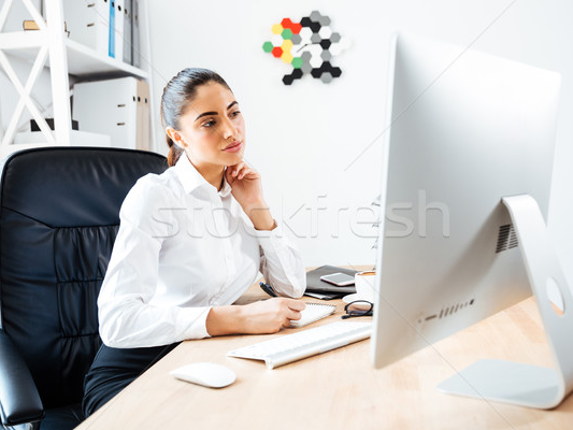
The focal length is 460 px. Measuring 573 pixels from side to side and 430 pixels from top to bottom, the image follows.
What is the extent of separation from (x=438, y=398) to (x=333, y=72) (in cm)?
186

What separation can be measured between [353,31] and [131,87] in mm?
1083

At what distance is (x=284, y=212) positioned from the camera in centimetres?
238

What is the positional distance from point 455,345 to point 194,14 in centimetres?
212

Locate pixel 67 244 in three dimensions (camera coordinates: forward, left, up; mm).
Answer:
(1177, 549, -74)

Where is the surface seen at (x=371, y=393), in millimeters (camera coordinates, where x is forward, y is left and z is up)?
(688, -127, -267)

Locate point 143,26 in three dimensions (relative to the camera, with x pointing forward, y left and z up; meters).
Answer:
(2.38, 0.73, 0.96)

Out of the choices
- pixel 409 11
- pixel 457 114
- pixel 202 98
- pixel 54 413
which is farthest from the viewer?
pixel 409 11

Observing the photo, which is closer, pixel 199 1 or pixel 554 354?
pixel 554 354

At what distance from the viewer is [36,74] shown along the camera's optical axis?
5.51ft

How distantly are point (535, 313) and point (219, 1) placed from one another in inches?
80.6

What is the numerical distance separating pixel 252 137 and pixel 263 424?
1902 millimetres

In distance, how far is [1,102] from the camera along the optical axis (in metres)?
1.79

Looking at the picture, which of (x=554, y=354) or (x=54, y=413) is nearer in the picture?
(x=554, y=354)

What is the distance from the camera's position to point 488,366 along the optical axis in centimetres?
76

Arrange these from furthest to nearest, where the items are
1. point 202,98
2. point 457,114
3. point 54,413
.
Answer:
point 202,98, point 54,413, point 457,114

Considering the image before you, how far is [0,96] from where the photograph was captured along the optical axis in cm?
177

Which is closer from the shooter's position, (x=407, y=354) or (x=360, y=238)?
(x=407, y=354)

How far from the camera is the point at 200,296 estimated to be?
122cm

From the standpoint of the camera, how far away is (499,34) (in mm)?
2107

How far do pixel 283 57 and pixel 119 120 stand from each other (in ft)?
2.76

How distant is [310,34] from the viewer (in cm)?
226

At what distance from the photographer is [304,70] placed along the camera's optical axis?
7.49 ft
